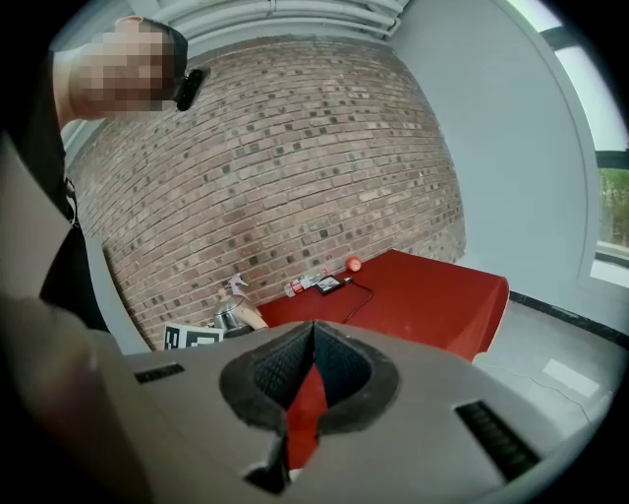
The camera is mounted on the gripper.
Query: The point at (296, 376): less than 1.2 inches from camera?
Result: Nope.
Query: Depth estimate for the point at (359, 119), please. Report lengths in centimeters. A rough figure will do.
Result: 68
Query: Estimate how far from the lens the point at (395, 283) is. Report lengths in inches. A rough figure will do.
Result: 20
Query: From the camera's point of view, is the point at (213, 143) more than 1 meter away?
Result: Nope.
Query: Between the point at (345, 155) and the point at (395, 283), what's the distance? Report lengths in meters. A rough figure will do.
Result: 0.67
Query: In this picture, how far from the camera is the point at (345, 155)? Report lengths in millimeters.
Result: 703
